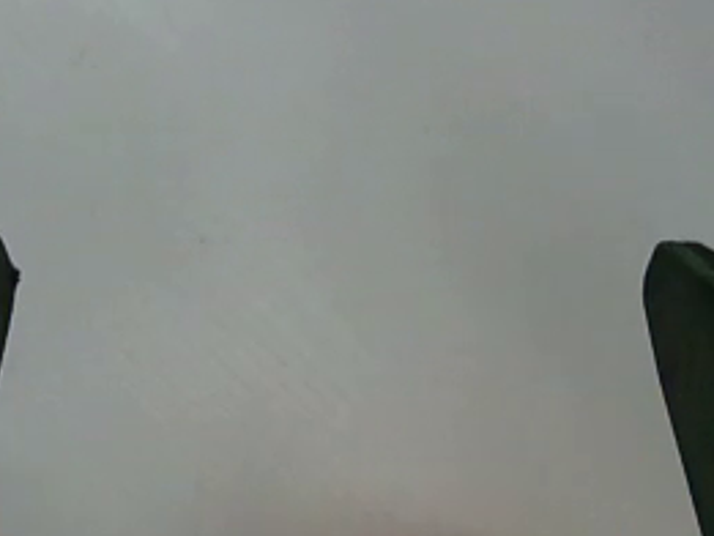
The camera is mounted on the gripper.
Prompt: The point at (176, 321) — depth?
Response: 36.2 cm

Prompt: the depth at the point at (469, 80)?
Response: 38.7 cm

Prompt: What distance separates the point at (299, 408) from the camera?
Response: 37.6 cm

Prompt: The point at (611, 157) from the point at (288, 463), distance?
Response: 16.2 cm

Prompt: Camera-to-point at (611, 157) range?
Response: 40.5 cm

